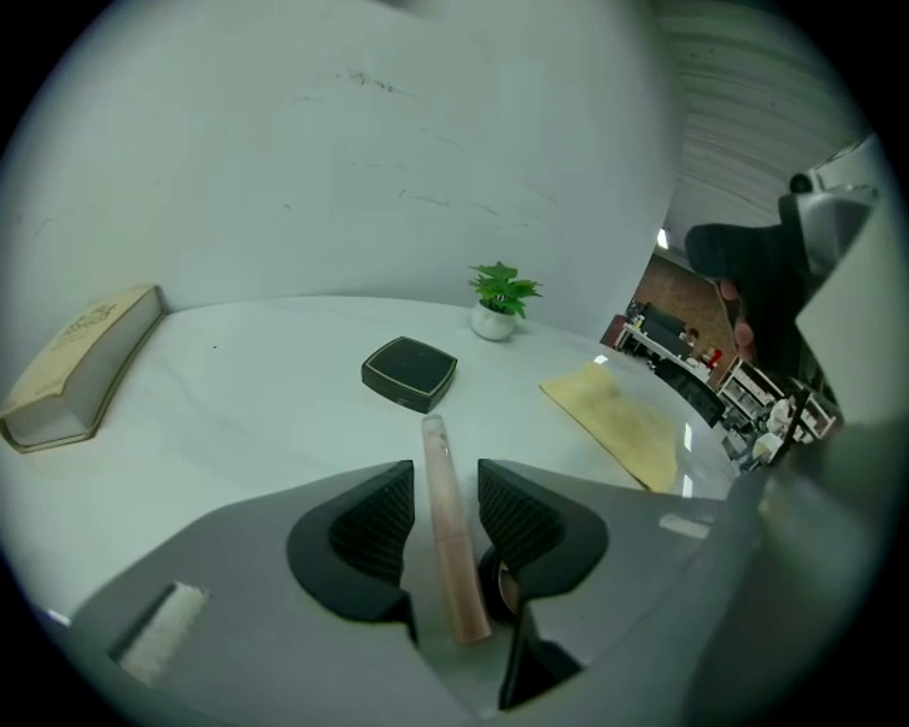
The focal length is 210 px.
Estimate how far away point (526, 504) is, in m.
0.070
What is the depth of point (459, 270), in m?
0.405
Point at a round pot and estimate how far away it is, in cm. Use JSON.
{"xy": [490, 324], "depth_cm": 26.9}
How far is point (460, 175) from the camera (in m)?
0.290
